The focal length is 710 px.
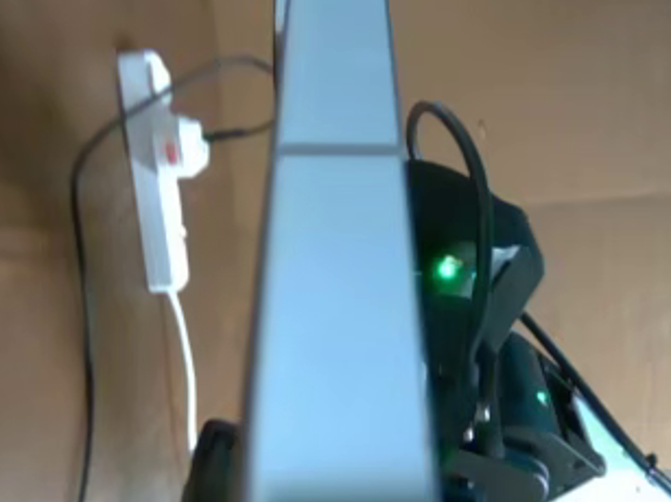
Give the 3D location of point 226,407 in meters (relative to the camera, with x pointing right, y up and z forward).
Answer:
(-0.138, -0.197, 0.890)

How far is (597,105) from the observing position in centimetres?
96.5

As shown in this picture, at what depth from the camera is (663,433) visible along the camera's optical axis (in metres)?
1.035

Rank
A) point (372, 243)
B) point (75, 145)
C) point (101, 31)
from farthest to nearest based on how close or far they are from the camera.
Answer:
point (101, 31) > point (75, 145) > point (372, 243)

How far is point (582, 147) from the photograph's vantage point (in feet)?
3.206

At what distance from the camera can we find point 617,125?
3.173ft

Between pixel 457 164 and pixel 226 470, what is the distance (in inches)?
32.03

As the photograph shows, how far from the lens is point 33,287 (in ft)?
1.383

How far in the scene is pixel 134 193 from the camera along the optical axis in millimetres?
613

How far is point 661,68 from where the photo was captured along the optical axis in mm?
949

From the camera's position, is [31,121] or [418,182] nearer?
[418,182]

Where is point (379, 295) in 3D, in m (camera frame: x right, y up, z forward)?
(0.004, -0.005, 0.074)

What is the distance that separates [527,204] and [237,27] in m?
0.477

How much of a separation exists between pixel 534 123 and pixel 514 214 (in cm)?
73.6

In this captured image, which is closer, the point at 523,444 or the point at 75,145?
the point at 523,444

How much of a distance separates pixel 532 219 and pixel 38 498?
770 mm

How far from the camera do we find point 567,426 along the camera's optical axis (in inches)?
12.91

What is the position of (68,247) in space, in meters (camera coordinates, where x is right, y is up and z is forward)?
(-0.180, 0.002, 0.475)

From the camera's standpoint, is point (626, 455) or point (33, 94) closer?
point (626, 455)

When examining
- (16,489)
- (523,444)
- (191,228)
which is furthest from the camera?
(191,228)

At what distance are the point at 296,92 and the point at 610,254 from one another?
983 mm

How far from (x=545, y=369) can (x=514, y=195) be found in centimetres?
67.6

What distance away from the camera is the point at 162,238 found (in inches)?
24.38
